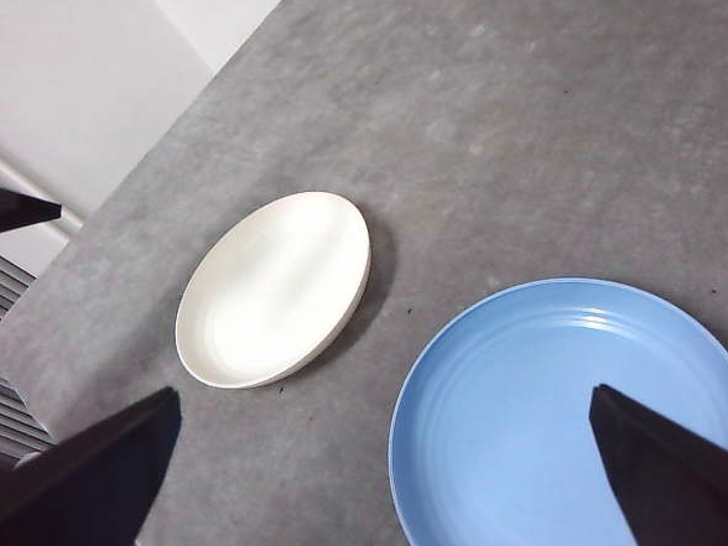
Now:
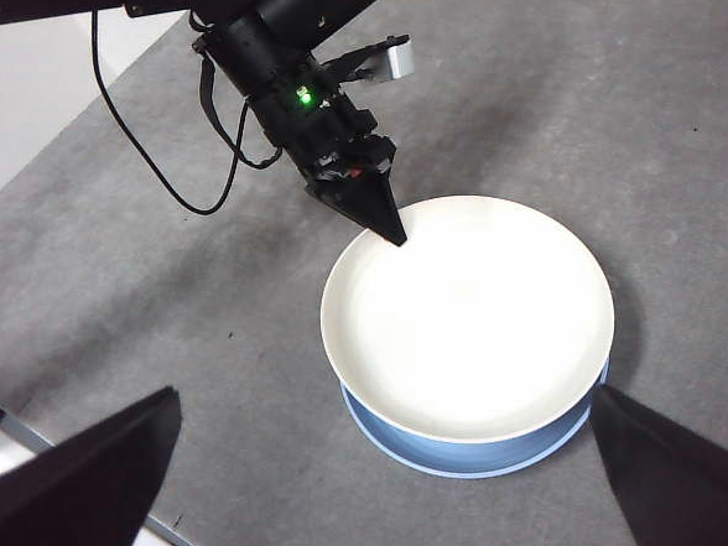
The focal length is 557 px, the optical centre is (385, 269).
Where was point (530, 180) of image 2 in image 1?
[651, 194]
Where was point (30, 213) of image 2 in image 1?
[112, 242]
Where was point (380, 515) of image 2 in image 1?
out of view
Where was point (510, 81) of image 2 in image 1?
[625, 60]
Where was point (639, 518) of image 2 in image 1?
on the gripper
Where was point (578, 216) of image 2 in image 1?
[722, 245]
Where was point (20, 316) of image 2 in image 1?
[93, 353]
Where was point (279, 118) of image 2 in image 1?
moved
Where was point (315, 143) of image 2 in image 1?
moved
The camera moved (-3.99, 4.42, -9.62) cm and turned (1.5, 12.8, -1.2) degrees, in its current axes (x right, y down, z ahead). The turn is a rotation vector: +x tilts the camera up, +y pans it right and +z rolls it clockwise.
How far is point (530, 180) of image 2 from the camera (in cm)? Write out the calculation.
Same point in image 1: (651, 194)
Lens distortion: small
Without the rotation = (651, 194) rotated by (-1.5, -12.8, 1.2) degrees = (511, 218)
Parallax in y = 218 - 180 = 38 px
Pixels from centre = 218 - 269 = -51 px
Depth = (focal length * move down - pixels from centre * move ahead) / parallax = (557 * 4.42 - (-51) * (-9.62)) / 38 = (2461.94 - 490.62) / 38 = 1971.32 / 38 = 51.9 cm
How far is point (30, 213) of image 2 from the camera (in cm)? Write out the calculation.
Same point in image 1: (112, 242)
Lens distortion: small
Without the rotation = (112, 242) rotated by (-1.5, -12.8, 1.2) degrees = (-64, 246)
Parallax in x = -64 - 30 = -94 px
Pixels from centre = -64 - 385 = -449 px
Depth = (focal length * move right - pixels from centre * move ahead) / parallax = (557 * (-3.99) - (-449) * (-9.62)) / (-94) = (-2222.43 - 4319.38) / (-94) = -6541.81 / (-94) = 69.6 cm
